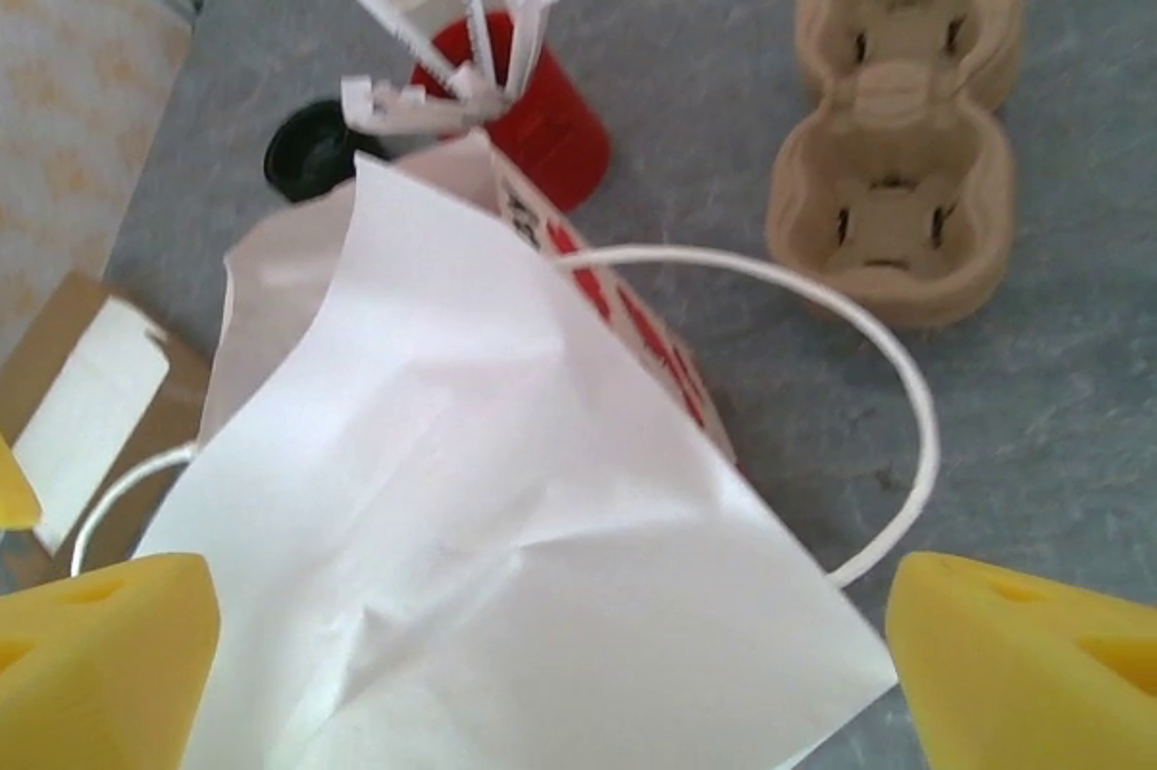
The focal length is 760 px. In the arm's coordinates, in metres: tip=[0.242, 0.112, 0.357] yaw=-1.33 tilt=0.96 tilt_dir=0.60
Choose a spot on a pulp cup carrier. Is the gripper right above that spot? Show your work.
Pulp cup carrier: pixel (907, 118)
Where the gripper would land: (702, 605)
Gap right in the picture ≈ 0.069 m
Gap up in the picture ≈ 0.222 m
Picture right, in the arm's axes = (cos(yaw), sin(yaw)) = (cos(-1.33), sin(-1.33)) = (0.238, -0.971)
Picture up, in the arm's axes = (-sin(yaw), cos(yaw)) = (0.971, 0.238)
Move = gap right × picture right + gap up × picture up = 0.069 × (0.238, -0.971) + 0.222 × (0.971, 0.238) = (0.232, -0.014) m
New position = tip + move = (0.242, 0.112) + (0.232, -0.014) = (0.474, 0.098) m
Distance to move = √(0.232² + (-0.014)²) = 0.232 m
Lined up (within 0.02 m)? 0.232 ≥ 0.02, so no
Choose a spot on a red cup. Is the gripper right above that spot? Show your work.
Red cup: pixel (551, 137)
Where the gripper would land: (702, 605)
Gap right in the picture ≈ -0.127 m
Gap up in the picture ≈ 0.281 m
Picture right, in the arm's axes = (cos(yaw), sin(yaw)) = (cos(-1.33), sin(-1.33)) = (0.238, -0.971)
Picture up, in the arm's axes = (-sin(yaw), cos(yaw)) = (0.971, 0.238)
Move = gap right × picture right + gap up × picture up = -0.127 × (0.238, -0.971) + 0.281 × (0.971, 0.238) = (0.243, 0.190) m
New position = tip + move = (0.242, 0.112) + (0.243, 0.190) = (0.485, 0.302) m
Distance to move = √(0.243² + 0.190²) = 0.308 m
Lined up (within 0.02 m)? 0.308 ≥ 0.02, so no
